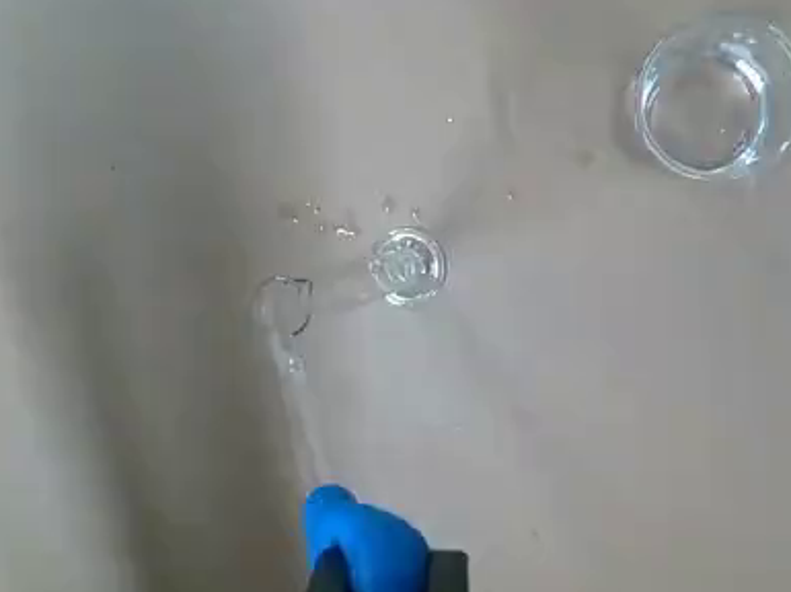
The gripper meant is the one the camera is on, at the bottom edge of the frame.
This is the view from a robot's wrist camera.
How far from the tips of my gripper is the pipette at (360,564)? ~2 centimeters
